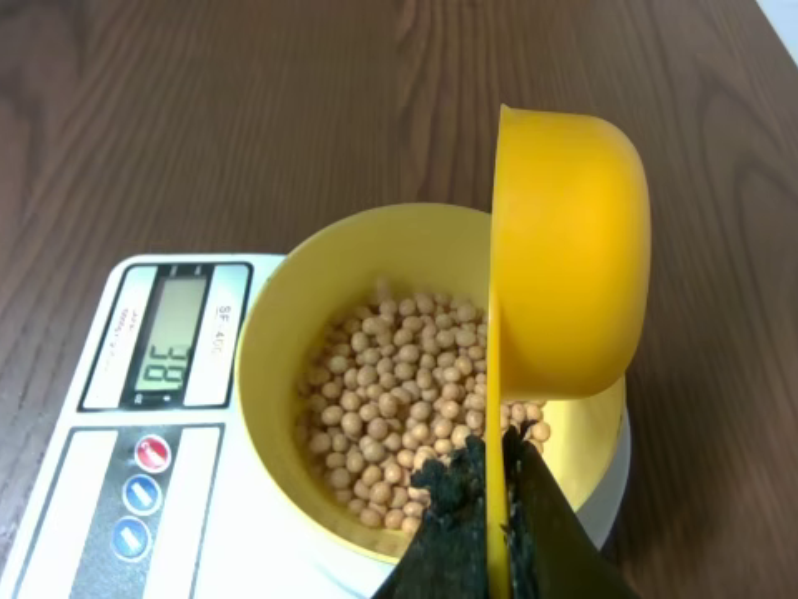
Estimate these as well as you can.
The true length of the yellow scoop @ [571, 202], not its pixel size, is 2.3 inches.
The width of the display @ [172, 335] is 0.7 inches.
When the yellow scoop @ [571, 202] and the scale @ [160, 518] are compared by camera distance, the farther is the scale.
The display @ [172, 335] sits 8.6 inches from the camera.
